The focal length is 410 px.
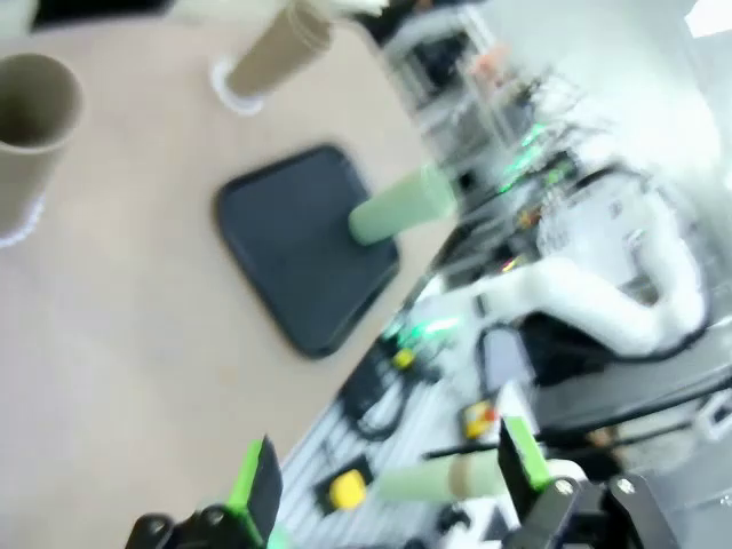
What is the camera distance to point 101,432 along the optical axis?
0.299 meters

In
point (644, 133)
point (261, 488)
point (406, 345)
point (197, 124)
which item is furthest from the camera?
point (644, 133)

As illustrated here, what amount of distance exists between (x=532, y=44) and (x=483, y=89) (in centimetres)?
245.7

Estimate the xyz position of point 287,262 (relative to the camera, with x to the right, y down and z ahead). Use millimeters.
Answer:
(-103, -24, 553)

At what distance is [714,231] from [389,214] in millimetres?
4422

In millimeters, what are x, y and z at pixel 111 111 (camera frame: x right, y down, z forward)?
(-289, -193, 389)

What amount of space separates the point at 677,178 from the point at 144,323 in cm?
472.3

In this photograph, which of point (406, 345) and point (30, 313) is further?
point (406, 345)

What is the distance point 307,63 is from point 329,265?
11.57 inches

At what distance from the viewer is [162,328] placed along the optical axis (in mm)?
384

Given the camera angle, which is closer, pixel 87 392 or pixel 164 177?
pixel 87 392

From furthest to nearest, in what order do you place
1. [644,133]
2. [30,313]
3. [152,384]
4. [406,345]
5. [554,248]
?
[644,133] > [554,248] > [406,345] > [152,384] > [30,313]

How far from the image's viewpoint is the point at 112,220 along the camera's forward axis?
0.368m

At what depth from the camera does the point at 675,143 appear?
10.674ft

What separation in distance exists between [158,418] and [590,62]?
15.285 ft

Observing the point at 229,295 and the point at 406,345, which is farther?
the point at 406,345

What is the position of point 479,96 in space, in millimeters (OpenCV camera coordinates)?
(615, -980, 2027)

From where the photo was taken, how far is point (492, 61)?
2115mm

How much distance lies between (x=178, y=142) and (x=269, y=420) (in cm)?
35.0

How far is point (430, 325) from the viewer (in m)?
1.048

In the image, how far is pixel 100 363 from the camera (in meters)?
0.320

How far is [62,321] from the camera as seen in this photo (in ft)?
0.988

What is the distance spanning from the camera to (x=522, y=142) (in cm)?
221.0
